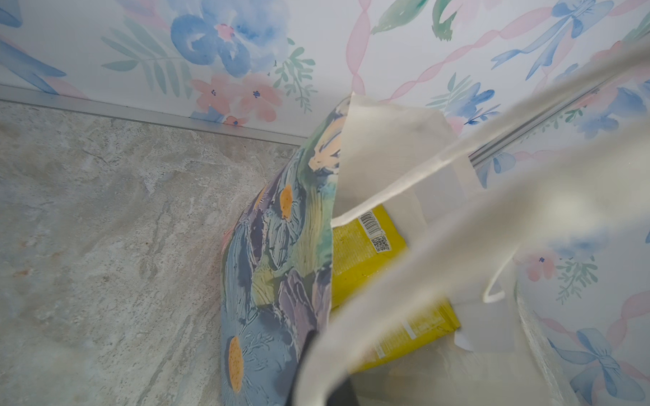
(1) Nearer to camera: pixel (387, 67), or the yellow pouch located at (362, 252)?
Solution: The yellow pouch located at (362, 252).
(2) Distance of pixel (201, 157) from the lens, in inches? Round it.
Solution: Approximately 15 inches.
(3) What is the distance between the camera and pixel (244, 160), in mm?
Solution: Approximately 412 millimeters.
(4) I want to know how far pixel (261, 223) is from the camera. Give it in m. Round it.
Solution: Approximately 0.17 meters.
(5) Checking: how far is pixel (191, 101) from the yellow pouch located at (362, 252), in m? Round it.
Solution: Approximately 0.36 meters.
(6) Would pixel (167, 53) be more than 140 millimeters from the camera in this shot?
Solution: Yes.
